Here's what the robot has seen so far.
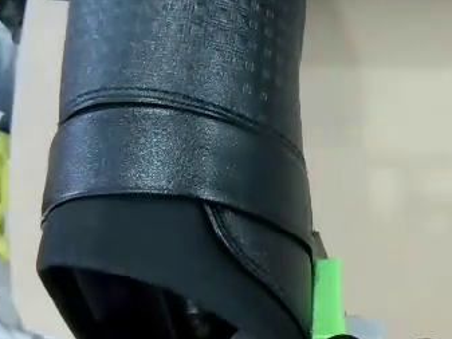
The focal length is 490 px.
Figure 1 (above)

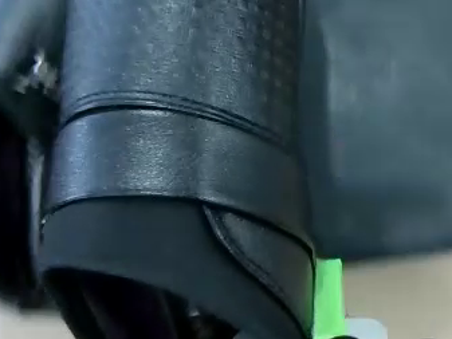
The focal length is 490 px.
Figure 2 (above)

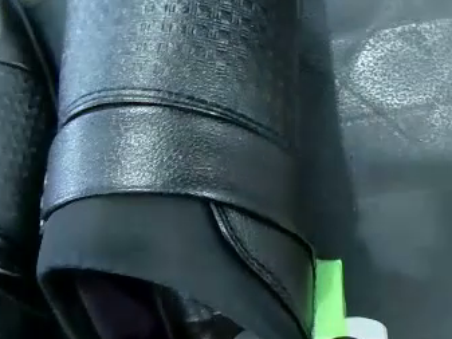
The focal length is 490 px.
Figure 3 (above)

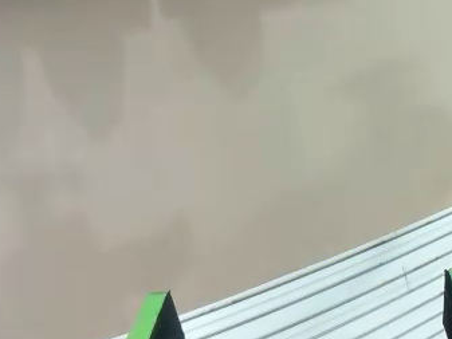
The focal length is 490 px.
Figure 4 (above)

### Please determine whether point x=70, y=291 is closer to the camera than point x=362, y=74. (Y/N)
Y.

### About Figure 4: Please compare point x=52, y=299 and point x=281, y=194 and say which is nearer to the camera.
Point x=52, y=299.

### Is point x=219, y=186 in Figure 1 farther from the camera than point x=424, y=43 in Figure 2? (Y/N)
N.

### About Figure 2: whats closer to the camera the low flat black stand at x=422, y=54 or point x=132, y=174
Point x=132, y=174.

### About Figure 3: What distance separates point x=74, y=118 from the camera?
11.3 centimeters.

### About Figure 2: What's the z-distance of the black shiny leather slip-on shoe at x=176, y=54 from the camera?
10.7 centimeters.

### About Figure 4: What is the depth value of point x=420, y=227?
69.5 centimeters.

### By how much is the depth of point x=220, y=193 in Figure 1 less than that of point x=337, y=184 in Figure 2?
17.2 centimeters.

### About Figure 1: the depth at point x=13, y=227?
51.1 centimeters.

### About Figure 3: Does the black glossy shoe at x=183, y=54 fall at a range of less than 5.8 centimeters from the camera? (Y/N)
N.

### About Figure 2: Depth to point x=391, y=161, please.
26.5 centimeters.

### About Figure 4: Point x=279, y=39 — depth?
49.1 centimeters.

